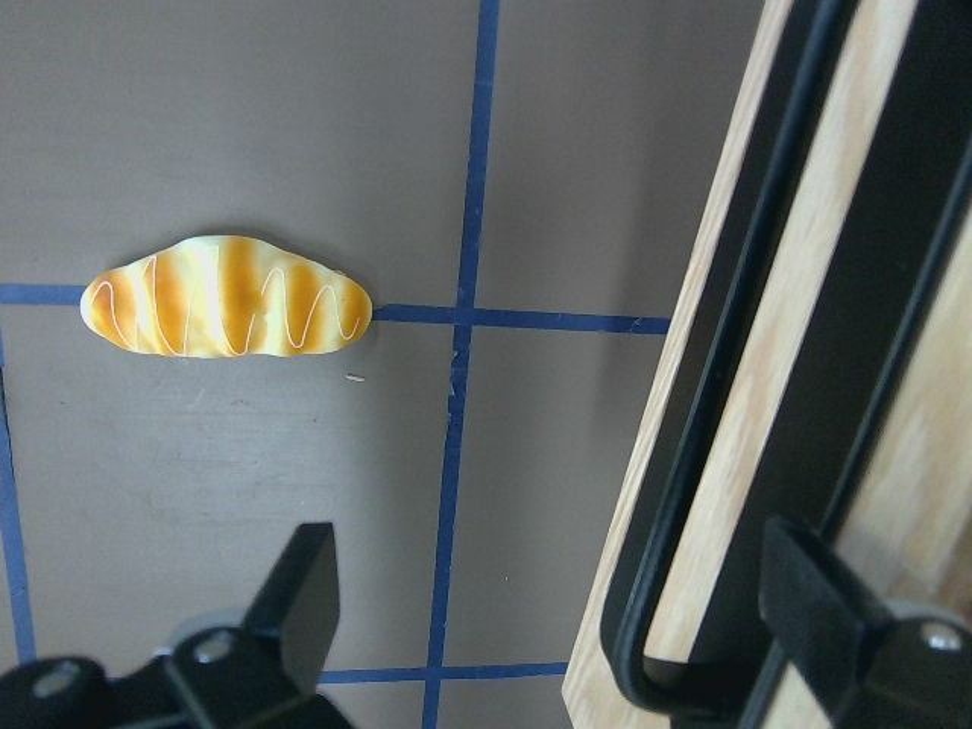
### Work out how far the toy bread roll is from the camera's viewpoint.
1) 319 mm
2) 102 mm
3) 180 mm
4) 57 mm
1) 319 mm

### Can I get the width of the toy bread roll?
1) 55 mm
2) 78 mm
1) 55 mm

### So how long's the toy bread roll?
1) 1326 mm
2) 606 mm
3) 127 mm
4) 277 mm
3) 127 mm

